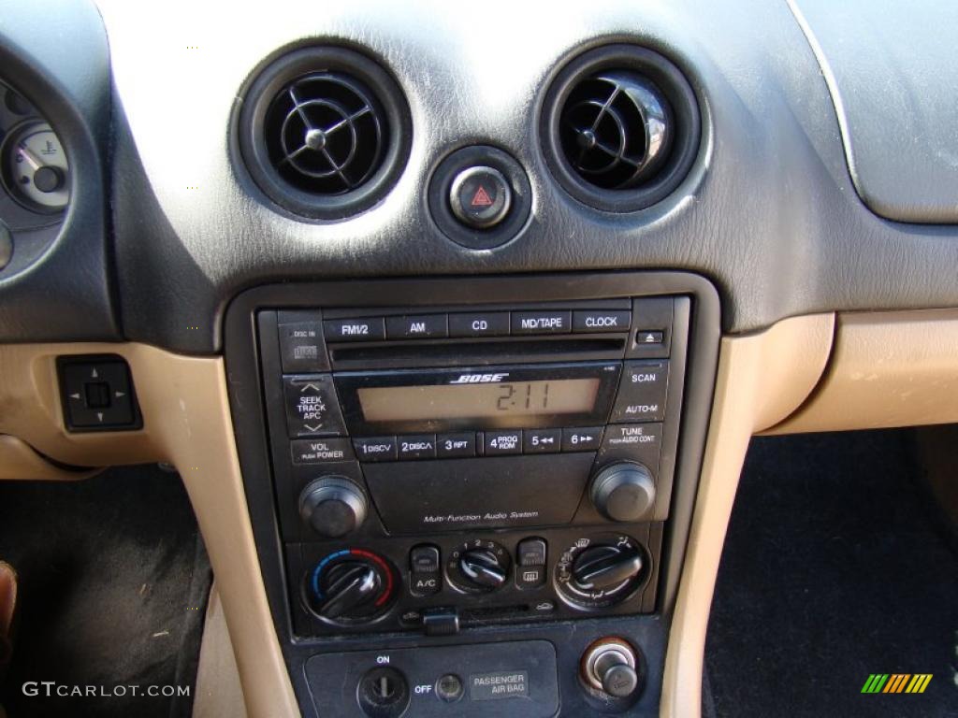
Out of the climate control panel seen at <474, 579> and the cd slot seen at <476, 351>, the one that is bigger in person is the climate control panel.
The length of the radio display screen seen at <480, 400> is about 4.1 inches.
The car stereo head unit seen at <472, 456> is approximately 7.1 inches in width.
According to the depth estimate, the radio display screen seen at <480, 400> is 23.4 inches from the camera.
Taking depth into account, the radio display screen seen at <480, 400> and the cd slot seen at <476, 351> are 0.9 inches apart.
